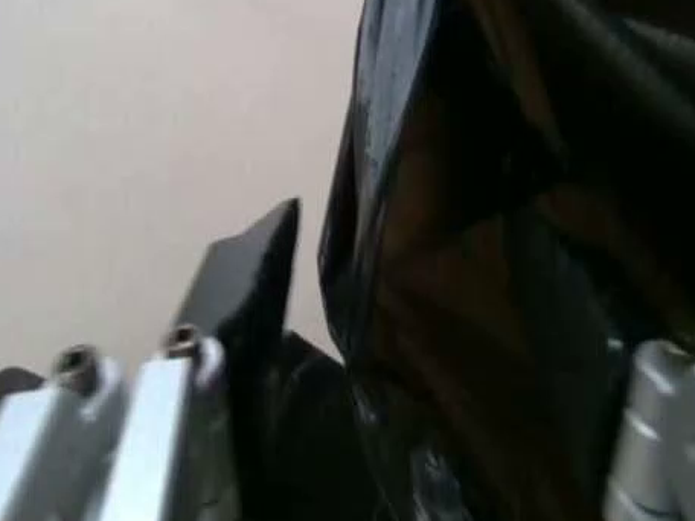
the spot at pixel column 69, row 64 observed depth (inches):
20
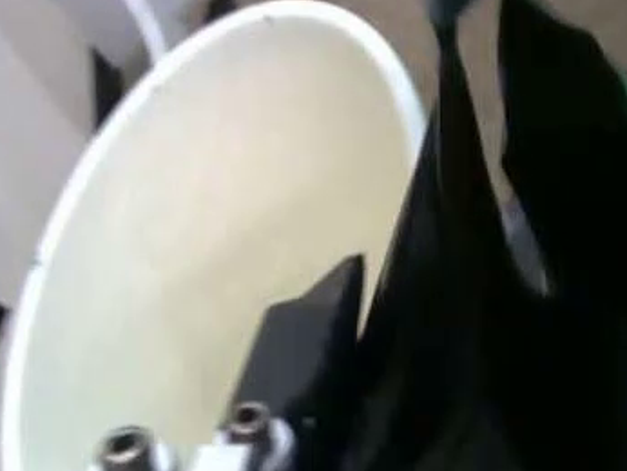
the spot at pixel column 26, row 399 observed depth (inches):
13
